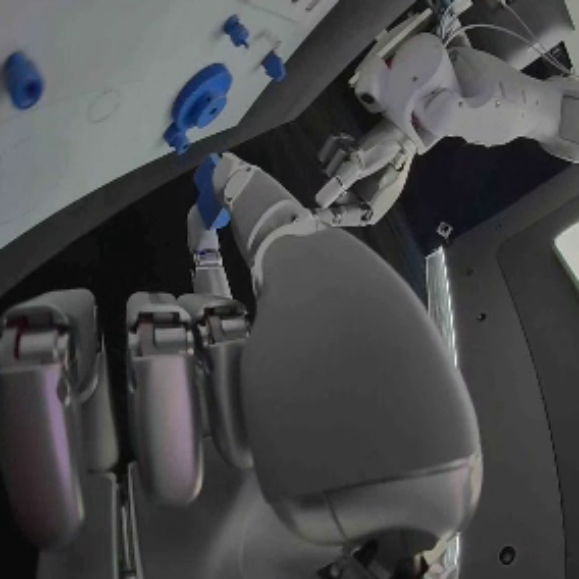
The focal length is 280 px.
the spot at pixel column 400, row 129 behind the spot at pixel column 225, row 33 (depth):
5.7 inches.
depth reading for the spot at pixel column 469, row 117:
11.4 inches.
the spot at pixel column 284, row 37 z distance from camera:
9.4 inches.
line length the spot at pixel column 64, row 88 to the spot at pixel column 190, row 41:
3.4 inches.
